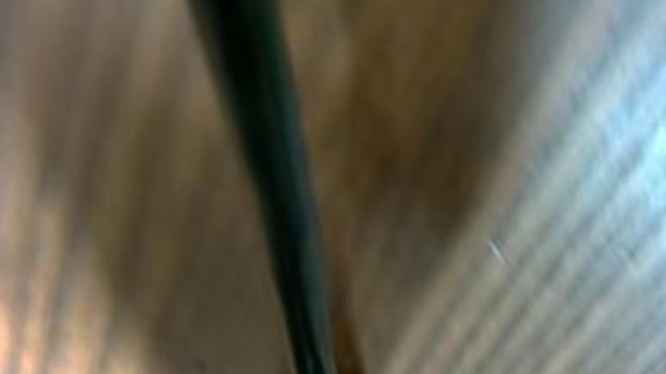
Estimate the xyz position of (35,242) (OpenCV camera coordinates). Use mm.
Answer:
(-44, 8, 84)

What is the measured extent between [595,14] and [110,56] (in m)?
0.05

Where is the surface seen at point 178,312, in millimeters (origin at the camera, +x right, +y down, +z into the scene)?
(-24, 20, 88)

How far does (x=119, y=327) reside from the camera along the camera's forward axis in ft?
0.30

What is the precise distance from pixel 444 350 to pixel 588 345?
2.1 cm

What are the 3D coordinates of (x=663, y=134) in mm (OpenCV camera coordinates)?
(36, -6, 62)

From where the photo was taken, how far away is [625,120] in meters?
0.06

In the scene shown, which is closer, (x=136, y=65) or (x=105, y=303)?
(x=136, y=65)

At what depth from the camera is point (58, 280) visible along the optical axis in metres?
0.09

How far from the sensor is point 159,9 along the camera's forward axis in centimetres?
6.2

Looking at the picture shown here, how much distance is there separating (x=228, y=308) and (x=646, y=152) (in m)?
0.06

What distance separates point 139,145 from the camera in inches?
2.83

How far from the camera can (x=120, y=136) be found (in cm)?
7.2

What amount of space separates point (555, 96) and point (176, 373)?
0.245 ft

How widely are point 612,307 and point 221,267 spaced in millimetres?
55

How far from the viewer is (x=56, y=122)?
72 millimetres

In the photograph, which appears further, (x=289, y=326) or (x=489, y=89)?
(x=289, y=326)

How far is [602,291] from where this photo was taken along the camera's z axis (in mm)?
74

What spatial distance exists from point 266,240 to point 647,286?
0.167ft

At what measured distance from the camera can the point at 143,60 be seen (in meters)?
0.07

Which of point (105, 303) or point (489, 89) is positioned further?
point (105, 303)
